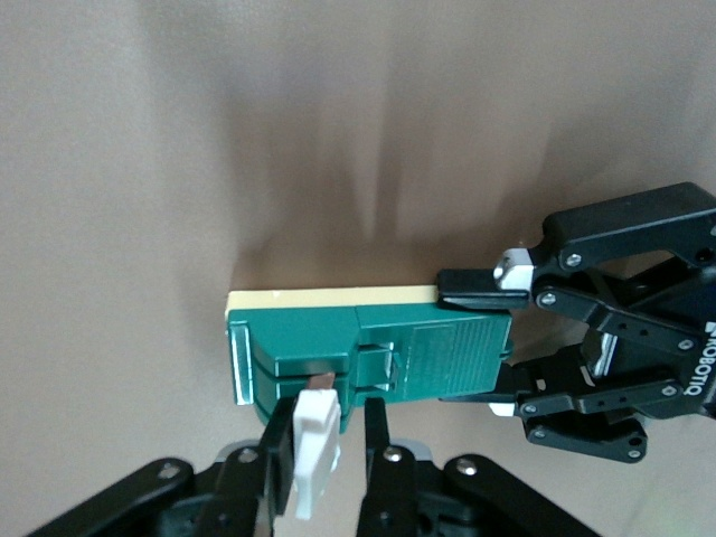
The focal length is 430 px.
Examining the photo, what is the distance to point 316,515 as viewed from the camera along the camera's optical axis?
267 mm

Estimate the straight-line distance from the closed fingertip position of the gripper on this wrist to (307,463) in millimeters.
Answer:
25

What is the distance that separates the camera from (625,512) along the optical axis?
321 millimetres

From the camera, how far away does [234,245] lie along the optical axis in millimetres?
180

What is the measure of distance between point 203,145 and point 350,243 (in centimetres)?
7.0

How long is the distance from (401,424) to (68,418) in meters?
0.168

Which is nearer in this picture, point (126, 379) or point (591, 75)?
point (591, 75)

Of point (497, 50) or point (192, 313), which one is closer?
point (497, 50)

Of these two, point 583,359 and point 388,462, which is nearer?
point 388,462

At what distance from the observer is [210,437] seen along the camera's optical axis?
22.6cm

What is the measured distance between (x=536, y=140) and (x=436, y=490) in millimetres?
140

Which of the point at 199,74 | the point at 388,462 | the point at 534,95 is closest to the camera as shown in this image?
the point at 388,462

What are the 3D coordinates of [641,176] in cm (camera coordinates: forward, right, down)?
(19.3, 12.7, -4.2)

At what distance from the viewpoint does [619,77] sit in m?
0.172

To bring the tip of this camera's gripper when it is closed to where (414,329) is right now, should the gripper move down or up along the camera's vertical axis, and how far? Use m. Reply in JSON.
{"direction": "up", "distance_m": 0.036}

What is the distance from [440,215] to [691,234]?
91 millimetres

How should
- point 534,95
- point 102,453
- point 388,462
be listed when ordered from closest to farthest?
1. point 388,462
2. point 534,95
3. point 102,453

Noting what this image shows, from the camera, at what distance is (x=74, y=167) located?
0.157m

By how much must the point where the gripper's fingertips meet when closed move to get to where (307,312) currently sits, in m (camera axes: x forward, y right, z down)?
(0.012, -0.011, -0.043)

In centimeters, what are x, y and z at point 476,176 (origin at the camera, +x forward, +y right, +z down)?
(18.2, 4.8, -4.0)

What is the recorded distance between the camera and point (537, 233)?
19.9 cm

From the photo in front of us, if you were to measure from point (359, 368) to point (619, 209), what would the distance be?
0.120 meters

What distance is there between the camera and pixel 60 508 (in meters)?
0.234

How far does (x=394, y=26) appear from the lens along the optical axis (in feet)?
0.498

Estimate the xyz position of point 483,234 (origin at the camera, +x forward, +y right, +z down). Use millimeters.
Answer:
(195, 55, -16)

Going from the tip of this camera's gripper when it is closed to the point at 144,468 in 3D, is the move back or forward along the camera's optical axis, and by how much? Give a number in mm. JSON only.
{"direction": "back", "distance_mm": 53}

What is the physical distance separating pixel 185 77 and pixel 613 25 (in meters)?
0.159
